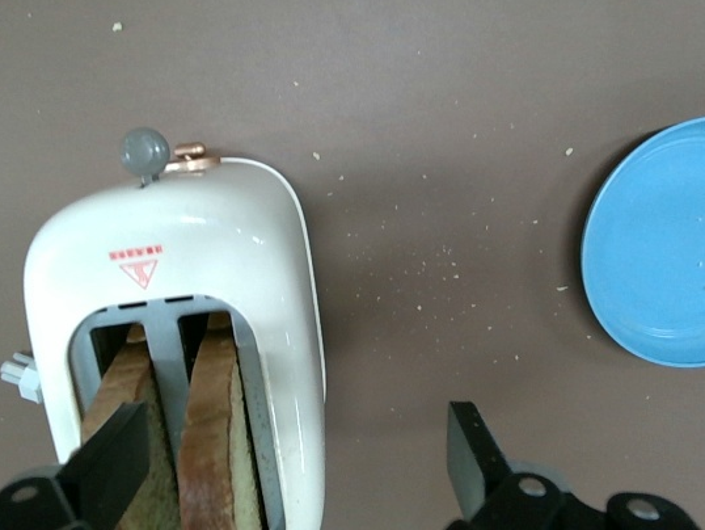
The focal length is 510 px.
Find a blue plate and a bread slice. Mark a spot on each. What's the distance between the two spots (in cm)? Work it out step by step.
Blue plate: pixel (663, 253), depth ≈ 40.5 cm
Bread slice: pixel (215, 465), depth ≈ 18.5 cm
Offset across the image ≈ 31.6 cm
Depth offset = 40.5 - 18.5 = 22.0 cm
Distance = sqrt(offset across the image^2 + depth offset^2) = sqrt(31.6^2 + 22.0^2) = 38.5 cm
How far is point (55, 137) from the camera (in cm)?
37.2
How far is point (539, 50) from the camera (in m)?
0.378
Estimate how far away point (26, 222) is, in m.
0.381
